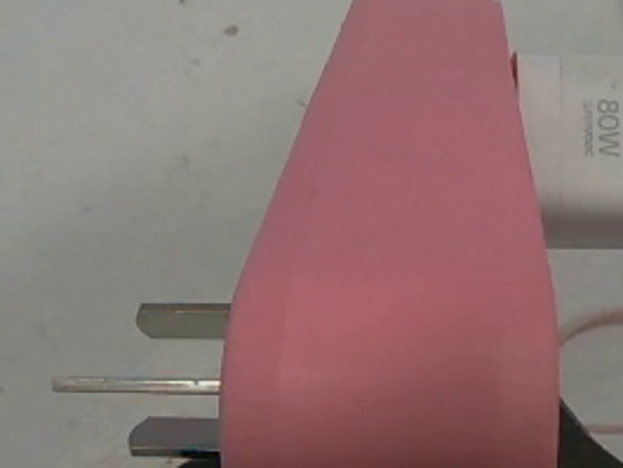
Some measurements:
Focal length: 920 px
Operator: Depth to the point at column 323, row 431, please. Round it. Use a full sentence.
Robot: From the lens, the point at column 323, row 431 is about 9cm away.
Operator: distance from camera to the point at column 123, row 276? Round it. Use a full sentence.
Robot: The distance from the camera to the point at column 123, row 276 is 37cm.
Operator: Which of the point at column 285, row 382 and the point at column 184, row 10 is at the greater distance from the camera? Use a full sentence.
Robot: In this photo, of the point at column 285, row 382 and the point at column 184, row 10, the more distant one is the point at column 184, row 10.
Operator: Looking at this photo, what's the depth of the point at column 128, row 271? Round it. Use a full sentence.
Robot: The point at column 128, row 271 lies at roughly 37cm from the camera.
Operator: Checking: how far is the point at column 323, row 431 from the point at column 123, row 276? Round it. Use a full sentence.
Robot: The distance separating the point at column 323, row 431 and the point at column 123, row 276 is roughly 29cm.
